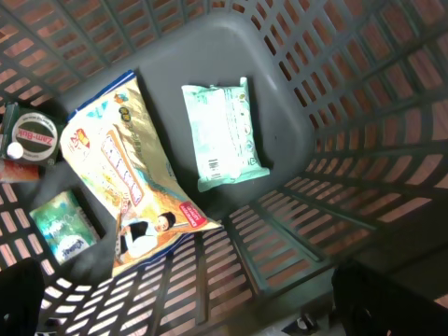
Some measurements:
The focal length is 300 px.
Please say distance from gripper finger tip until the green packet at (230,166). Give it in centimetres. Answer: My estimate: 25.9 cm.
